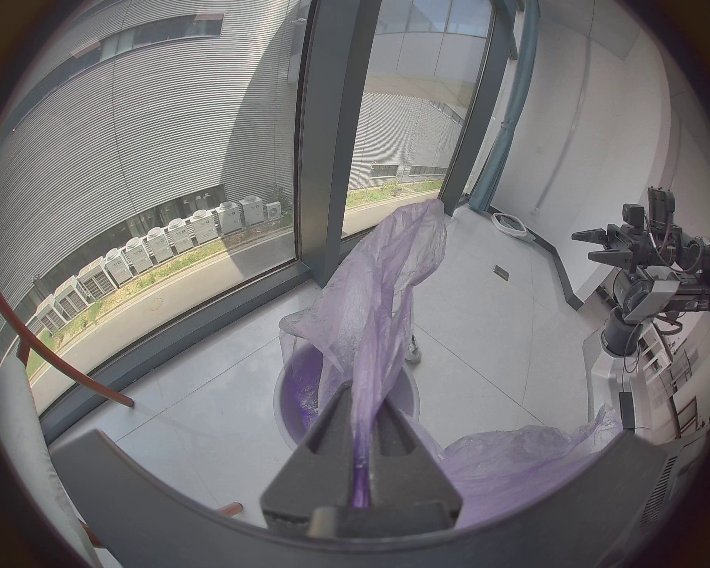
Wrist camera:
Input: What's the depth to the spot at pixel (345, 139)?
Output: Around 39.6 centimetres
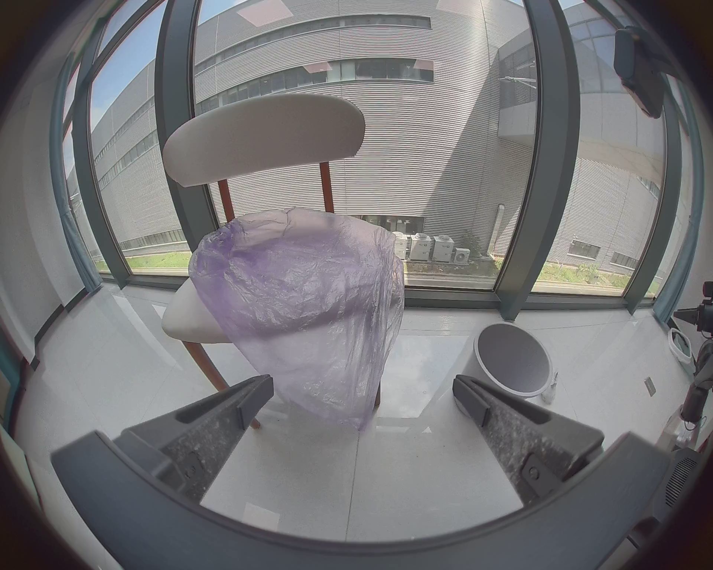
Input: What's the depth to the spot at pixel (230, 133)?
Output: Around 31.2 centimetres
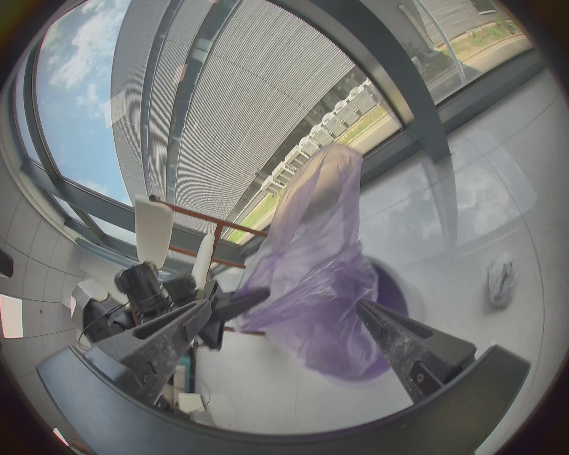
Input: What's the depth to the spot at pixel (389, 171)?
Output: Around 46.5 centimetres
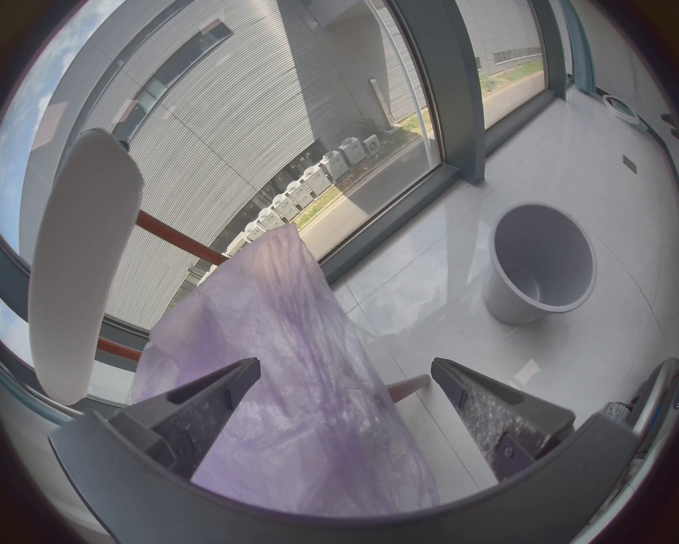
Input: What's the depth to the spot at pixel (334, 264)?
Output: Around 69.3 centimetres
